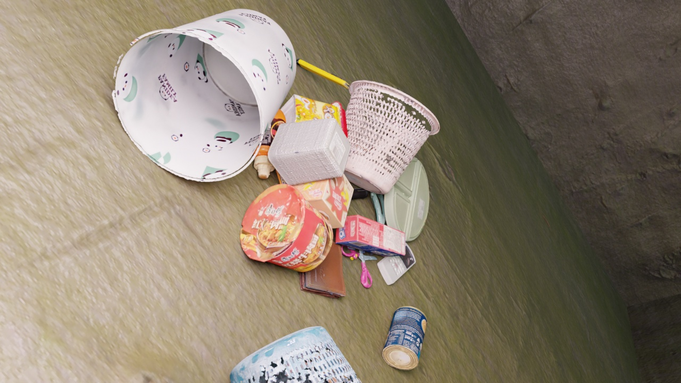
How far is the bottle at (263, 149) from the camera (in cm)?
94.2
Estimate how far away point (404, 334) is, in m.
0.981
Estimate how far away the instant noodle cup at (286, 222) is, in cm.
84.1
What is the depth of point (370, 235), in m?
1.018
